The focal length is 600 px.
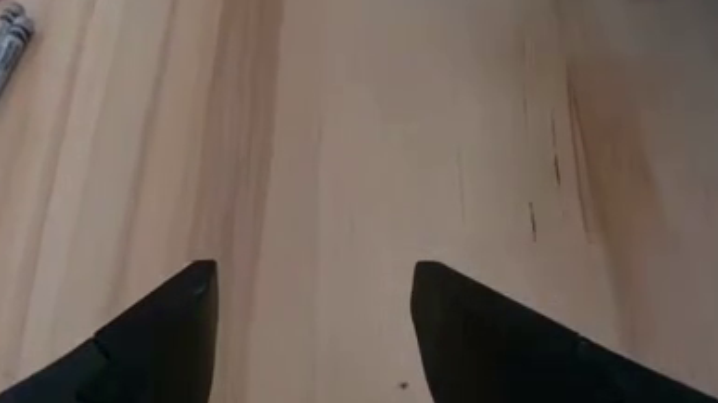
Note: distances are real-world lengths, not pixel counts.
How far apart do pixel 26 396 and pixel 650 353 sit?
18.3cm

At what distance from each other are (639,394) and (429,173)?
0.511ft

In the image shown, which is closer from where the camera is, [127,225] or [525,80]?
[127,225]

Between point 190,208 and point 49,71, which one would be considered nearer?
point 190,208

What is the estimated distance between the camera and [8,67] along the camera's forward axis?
0.790 ft

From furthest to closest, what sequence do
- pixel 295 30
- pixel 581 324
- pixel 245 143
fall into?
pixel 295 30, pixel 245 143, pixel 581 324

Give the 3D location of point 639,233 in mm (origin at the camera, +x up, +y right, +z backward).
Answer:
(-10, 89, -209)

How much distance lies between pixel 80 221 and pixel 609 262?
0.184 m

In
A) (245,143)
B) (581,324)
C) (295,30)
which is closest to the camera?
(581,324)

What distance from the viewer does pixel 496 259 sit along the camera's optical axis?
206mm

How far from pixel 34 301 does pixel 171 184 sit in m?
0.064

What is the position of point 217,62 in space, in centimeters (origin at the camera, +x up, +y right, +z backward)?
(5.8, -5.9, -24.4)

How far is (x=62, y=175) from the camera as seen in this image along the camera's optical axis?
0.727ft

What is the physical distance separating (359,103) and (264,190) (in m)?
0.051

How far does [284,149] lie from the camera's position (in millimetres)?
225

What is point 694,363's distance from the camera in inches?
7.53

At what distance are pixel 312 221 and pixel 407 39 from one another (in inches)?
3.43

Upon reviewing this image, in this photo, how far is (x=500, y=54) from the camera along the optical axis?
241 millimetres

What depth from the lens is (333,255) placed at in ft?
0.678

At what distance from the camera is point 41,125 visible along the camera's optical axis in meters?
0.232

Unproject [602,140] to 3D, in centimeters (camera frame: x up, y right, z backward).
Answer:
(2.2, 8.4, -22.4)

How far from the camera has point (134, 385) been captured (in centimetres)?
5.9

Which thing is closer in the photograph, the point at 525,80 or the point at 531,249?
the point at 531,249
